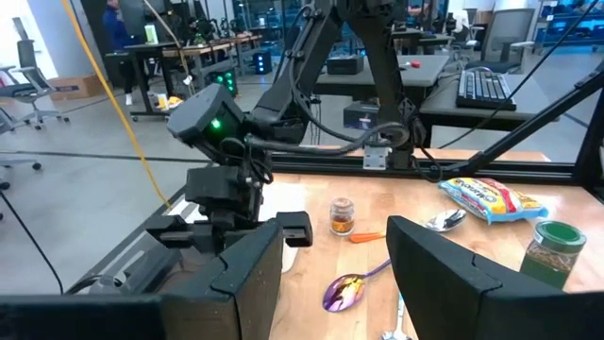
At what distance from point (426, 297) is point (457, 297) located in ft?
0.05

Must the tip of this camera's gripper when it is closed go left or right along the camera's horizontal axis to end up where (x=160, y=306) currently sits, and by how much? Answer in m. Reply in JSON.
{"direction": "left", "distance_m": 0.027}

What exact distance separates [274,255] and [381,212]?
514 mm

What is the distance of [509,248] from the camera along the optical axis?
0.47 m

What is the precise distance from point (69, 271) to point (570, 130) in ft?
12.99

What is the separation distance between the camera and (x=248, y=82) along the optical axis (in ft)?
17.57

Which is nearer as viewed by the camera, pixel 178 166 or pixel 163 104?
pixel 178 166

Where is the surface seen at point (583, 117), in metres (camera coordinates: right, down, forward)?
(2.711, -0.538, 2.935)

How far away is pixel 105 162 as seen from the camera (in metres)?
3.05

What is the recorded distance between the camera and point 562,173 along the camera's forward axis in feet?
2.08

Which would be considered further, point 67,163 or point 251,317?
point 67,163

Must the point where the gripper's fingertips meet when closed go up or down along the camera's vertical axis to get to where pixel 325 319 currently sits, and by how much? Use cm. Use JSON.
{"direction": "down", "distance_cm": 16.3}

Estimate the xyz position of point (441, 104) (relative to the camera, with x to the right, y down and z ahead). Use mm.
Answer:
(416, -209, 926)

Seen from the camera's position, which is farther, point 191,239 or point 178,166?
point 178,166

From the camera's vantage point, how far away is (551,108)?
566mm

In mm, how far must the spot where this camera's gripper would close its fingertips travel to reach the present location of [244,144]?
262

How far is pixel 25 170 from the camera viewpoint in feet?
9.88

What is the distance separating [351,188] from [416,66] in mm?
701

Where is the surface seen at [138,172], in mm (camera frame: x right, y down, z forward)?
(-1532, -7, 2804)

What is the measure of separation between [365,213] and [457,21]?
13.826 feet

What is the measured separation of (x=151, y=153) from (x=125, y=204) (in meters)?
0.95

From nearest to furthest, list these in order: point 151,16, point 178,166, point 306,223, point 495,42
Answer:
point 306,223 → point 178,166 → point 495,42 → point 151,16

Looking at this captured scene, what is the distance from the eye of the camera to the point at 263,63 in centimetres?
562.1

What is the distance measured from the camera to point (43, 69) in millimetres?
4955

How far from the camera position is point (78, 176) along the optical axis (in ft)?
9.26

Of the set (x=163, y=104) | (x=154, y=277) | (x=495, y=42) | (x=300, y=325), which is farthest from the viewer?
(x=163, y=104)

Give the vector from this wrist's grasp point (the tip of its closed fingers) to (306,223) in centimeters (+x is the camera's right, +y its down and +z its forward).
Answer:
(-0.8, 3.2, 19.9)
